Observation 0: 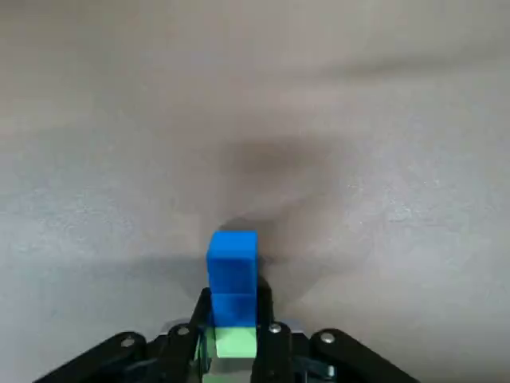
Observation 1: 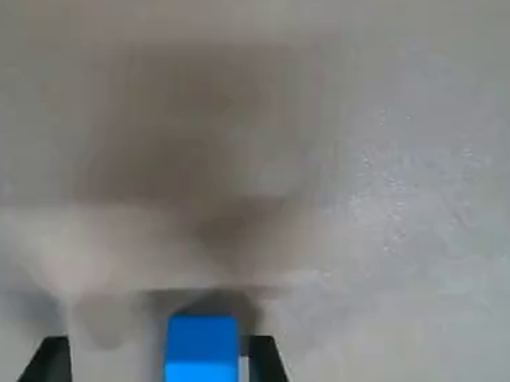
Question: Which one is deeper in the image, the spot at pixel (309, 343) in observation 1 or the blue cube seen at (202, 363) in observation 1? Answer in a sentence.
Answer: As for the blue cube seen at (202, 363) in observation 1 and the spot at pixel (309, 343) in observation 1, the farther away is the spot at pixel (309, 343) in observation 1.

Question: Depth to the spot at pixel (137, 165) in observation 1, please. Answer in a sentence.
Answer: The depth of the spot at pixel (137, 165) in observation 1 is 5.3 inches.

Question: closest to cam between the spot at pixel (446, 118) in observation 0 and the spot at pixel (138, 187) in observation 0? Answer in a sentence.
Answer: Comparing the spot at pixel (446, 118) in observation 0 with the spot at pixel (138, 187) in observation 0, the nearer to the camera is the spot at pixel (446, 118) in observation 0.

